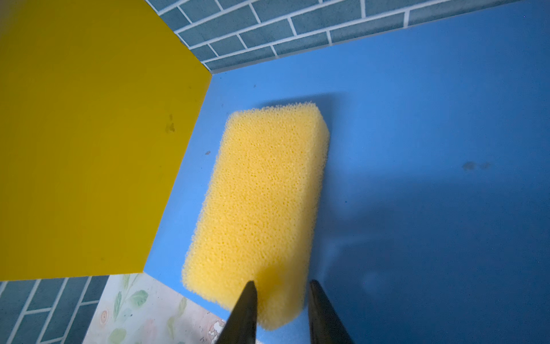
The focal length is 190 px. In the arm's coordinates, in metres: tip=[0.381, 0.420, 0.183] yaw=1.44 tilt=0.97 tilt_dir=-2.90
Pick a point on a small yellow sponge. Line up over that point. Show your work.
Small yellow sponge: pixel (253, 237)
Going straight down, the gripper lands at: (277, 291)
Gap right in the image ≈ -0.012 m
Gap up in the image ≈ 0.024 m
Image right, in the arm's axes = (cos(yaw), sin(yaw)) = (cos(1.44), sin(1.44)) = (0.130, 0.991)
Image up, in the arm's axes = (-sin(yaw), cos(yaw)) = (-0.991, 0.130)
Move = gap right × image right + gap up × image up = -0.012 × (0.130, 0.991) + 0.024 × (-0.991, 0.130) = (-0.025, -0.009) m
New position = tip + move = (0.381, 0.420) + (-0.025, -0.009) = (0.356, 0.411) m
Distance to move = √((-0.025)² + (-0.009)²) = 0.027 m
Lined up before the move (within 0.02 m)? 0.027 ≥ 0.02, so no
